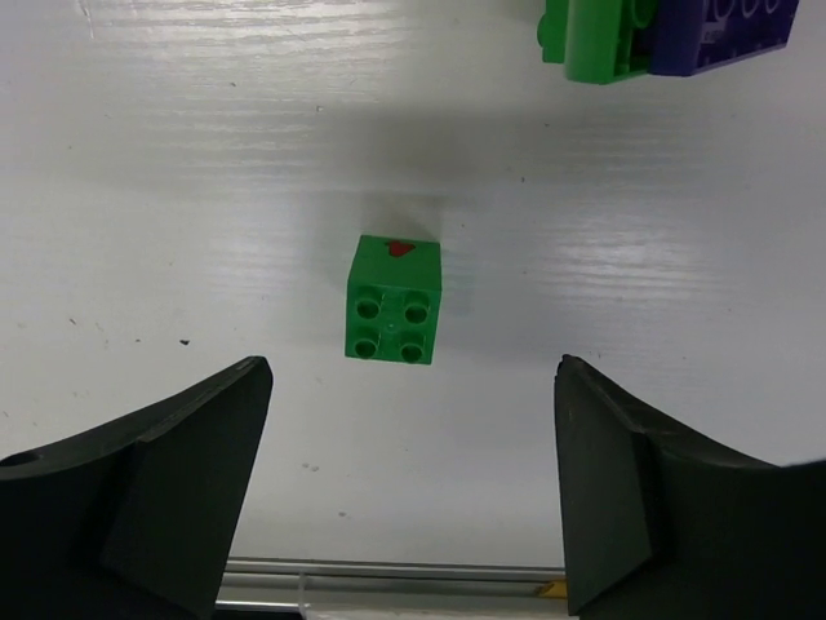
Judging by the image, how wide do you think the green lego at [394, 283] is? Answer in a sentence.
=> To grasp the green lego at [394, 283], the gripper must open about 30 millimetres.
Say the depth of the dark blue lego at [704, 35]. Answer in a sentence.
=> The dark blue lego at [704, 35] is at a depth of 107 millimetres.
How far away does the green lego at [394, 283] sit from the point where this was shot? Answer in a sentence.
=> By my estimate, the green lego at [394, 283] is 167 millimetres from the camera.
